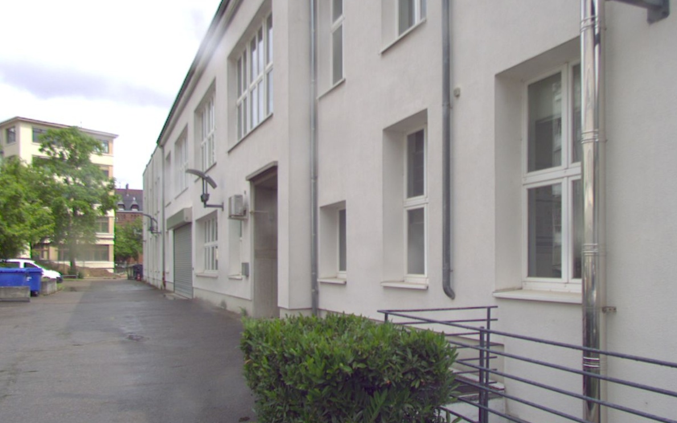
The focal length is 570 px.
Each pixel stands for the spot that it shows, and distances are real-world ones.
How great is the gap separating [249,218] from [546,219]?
886cm

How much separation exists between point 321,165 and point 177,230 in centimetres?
1798

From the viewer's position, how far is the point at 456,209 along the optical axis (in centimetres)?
710

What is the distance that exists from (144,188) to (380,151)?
1617 inches

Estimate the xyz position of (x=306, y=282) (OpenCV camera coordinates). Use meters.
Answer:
(-0.65, 1.41, 11.57)

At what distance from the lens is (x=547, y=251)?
7093mm

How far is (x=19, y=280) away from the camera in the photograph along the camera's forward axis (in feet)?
81.2

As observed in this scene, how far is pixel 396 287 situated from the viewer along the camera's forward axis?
8471 millimetres

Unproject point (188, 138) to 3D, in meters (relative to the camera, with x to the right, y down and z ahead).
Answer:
(-6.85, -3.23, 26.52)

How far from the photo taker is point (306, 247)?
11.6 meters

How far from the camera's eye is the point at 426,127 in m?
8.60

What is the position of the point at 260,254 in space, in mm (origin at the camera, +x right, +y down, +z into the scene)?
(-1961, 1051, 14367)

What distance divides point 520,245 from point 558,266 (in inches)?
34.4

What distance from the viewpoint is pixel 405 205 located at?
29.7 ft

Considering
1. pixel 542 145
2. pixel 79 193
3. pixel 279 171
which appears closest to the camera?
pixel 542 145

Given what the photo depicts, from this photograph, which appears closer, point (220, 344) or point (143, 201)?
point (220, 344)

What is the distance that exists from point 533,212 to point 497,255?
0.66m

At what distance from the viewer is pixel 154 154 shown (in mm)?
38125

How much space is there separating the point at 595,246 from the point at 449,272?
2.46 metres

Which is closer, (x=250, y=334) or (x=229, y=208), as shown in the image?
(x=250, y=334)

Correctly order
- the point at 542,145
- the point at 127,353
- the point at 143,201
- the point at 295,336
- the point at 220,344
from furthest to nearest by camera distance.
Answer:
the point at 143,201
the point at 295,336
the point at 220,344
the point at 127,353
the point at 542,145

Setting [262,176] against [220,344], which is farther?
[262,176]

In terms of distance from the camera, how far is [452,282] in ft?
23.1
